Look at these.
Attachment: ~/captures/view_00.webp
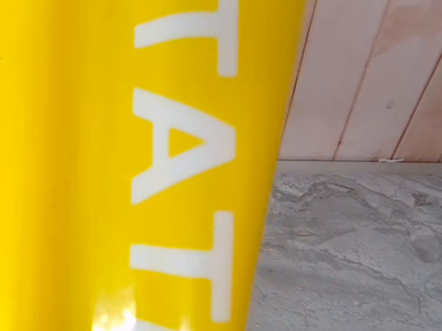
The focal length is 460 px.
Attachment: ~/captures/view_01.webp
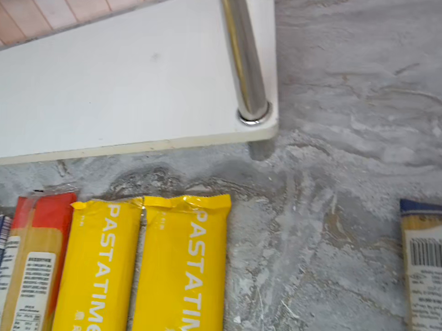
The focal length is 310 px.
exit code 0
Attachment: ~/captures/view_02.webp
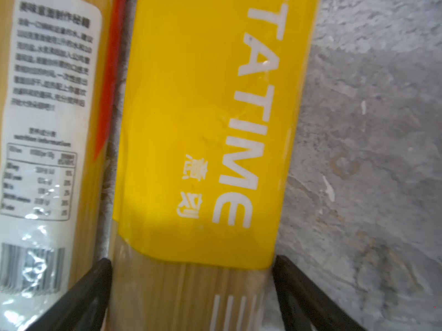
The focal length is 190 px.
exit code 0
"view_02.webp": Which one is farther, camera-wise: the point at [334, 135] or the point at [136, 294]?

That's the point at [334, 135].

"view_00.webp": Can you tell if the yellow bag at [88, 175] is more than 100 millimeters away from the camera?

nope

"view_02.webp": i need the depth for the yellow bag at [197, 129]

It's roughly 71 millimeters from the lens.

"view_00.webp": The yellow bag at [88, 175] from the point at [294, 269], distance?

Around 510 millimeters, point to point.

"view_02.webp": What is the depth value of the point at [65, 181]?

Estimated at 73 millimeters.

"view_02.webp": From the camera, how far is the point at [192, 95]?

Depth: 71 millimeters.

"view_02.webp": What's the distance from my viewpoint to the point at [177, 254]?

It's about 71 millimeters away.

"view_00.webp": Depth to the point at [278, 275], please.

About 542 millimeters from the camera.

